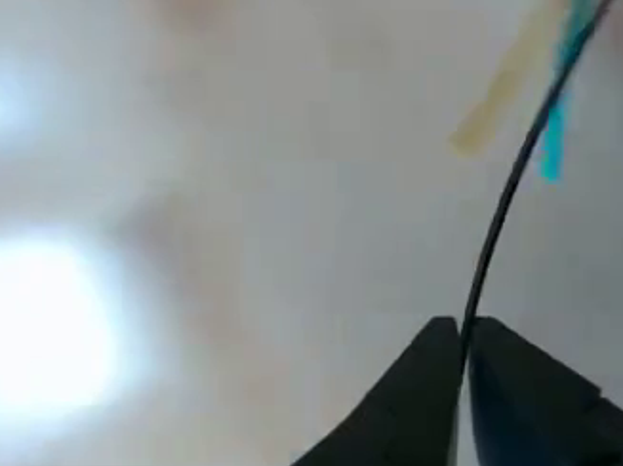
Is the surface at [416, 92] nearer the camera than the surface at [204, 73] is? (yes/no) Yes.
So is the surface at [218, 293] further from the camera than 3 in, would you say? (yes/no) Yes.
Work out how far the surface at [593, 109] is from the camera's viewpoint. Approx. 4.3 in.
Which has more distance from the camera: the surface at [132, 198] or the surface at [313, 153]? The surface at [132, 198].
